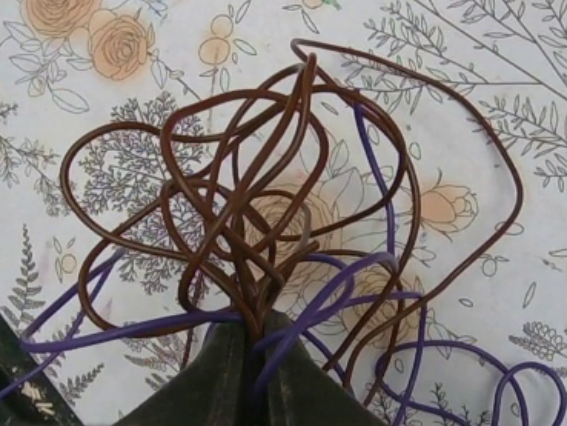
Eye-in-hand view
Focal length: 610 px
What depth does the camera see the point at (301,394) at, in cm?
9.1 centimetres
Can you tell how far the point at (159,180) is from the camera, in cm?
23.3 centimetres
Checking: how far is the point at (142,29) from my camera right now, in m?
0.245 metres
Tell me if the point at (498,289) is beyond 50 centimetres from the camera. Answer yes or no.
no
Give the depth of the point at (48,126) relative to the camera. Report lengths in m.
0.252 metres
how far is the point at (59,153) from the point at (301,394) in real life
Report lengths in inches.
7.6 inches
